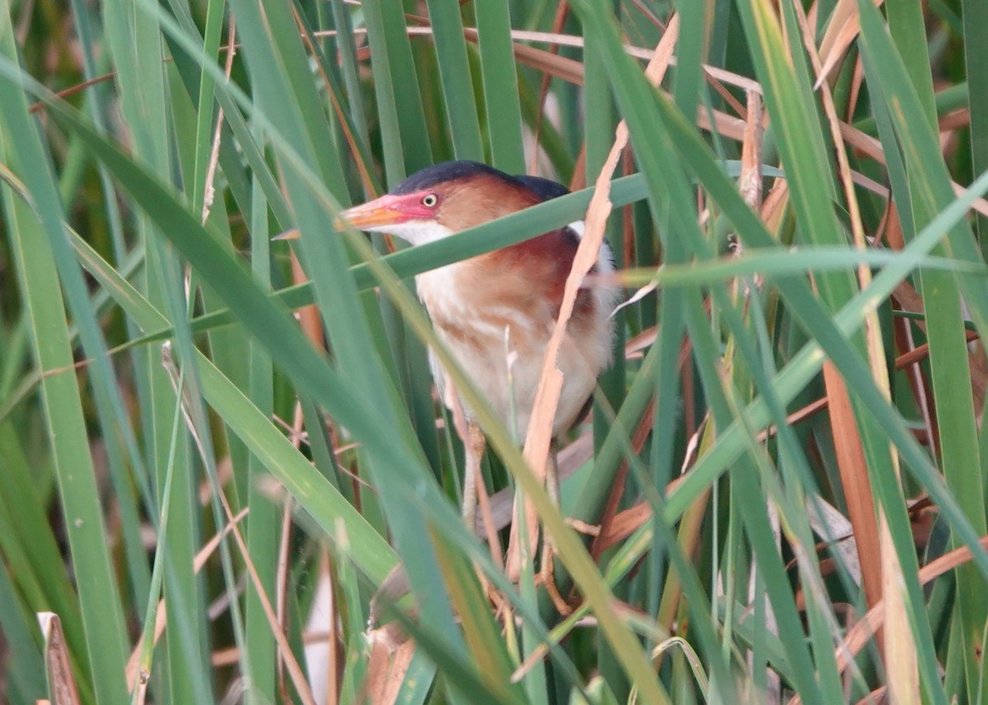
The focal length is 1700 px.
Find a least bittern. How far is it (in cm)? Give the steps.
Location: (498, 297)
Edges: (439, 164), (557, 498)
Span in pixels = √((557 - 439)² + (498 - 164)²) = 354 px
Physical span ≈ 13.5 cm
Distance = focal length × physical span / span in pixels = 1700 × 13.5 / 354 = 64.8 cm
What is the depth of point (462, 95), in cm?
52.4
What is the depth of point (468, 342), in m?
0.659
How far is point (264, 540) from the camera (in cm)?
48.5
